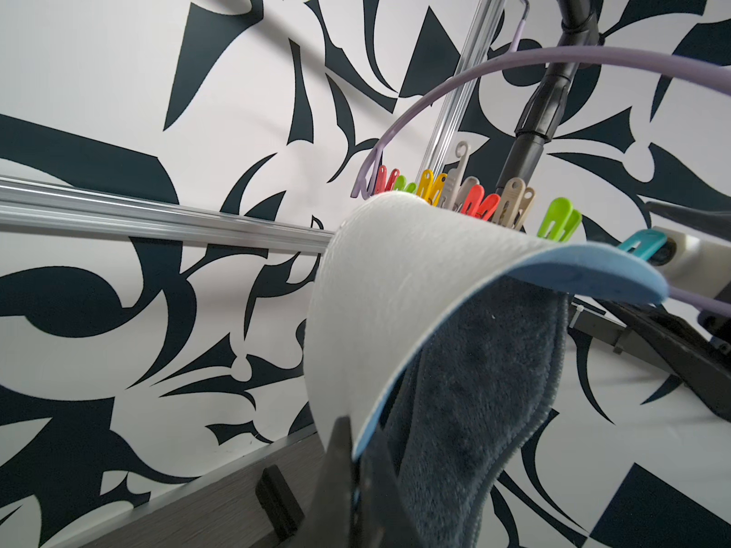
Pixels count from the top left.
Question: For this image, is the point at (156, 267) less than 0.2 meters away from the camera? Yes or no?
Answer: no

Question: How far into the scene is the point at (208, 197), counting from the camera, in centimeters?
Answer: ~35.9 centimeters

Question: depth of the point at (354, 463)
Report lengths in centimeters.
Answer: ~7.6 centimeters

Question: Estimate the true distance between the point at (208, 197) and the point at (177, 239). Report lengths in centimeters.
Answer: ~6.5 centimeters

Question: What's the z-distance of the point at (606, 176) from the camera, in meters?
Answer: ~0.486 meters

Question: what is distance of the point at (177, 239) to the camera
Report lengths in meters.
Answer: ~0.323 meters

